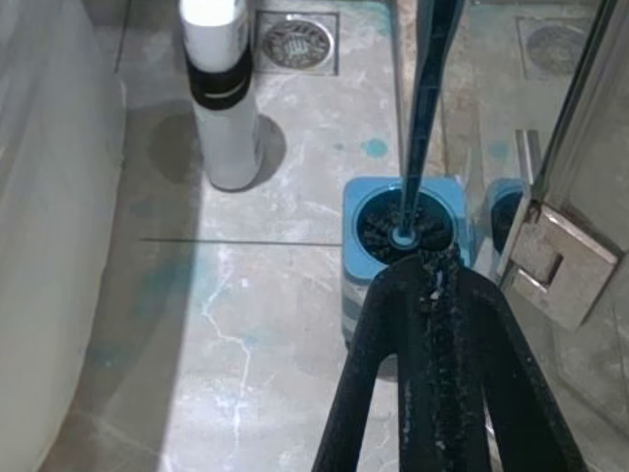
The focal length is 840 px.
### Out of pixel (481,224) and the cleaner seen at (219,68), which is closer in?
That's pixel (481,224).

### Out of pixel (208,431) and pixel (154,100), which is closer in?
That's pixel (208,431).

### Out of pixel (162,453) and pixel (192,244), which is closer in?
That's pixel (162,453).

